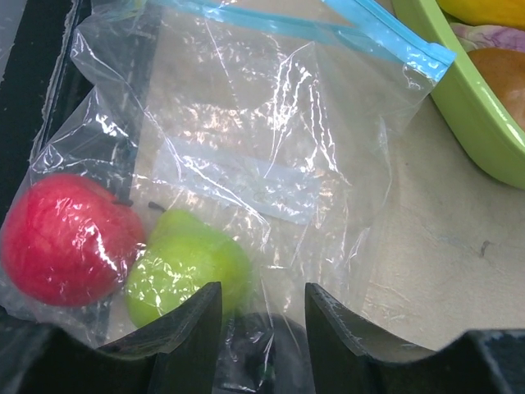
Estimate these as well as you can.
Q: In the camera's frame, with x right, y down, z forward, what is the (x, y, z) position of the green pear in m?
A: (-0.039, 0.030, 0.192)
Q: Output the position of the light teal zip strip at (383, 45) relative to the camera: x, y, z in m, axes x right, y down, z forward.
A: (0.058, -0.078, 0.177)
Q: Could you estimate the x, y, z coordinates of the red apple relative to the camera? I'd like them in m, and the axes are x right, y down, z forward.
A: (-0.104, 0.018, 0.188)
